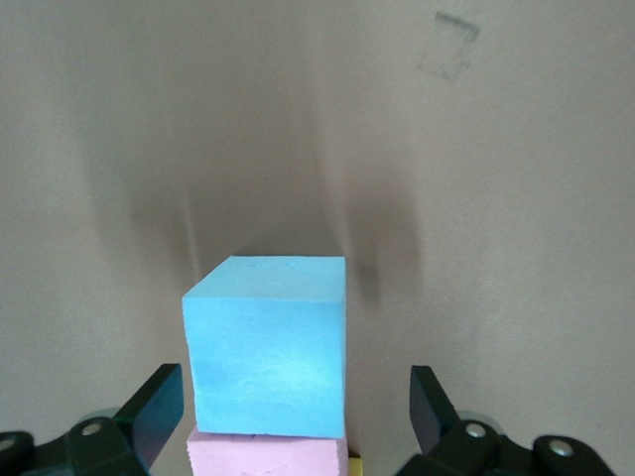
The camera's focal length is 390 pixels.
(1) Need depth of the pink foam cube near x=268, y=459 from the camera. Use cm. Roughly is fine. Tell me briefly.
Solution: Estimated at 16 centimetres.
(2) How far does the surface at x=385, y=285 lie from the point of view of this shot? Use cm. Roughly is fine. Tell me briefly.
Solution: Roughly 19 centimetres.
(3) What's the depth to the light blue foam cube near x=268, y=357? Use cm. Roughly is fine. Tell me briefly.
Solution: Somewhere near 15 centimetres.
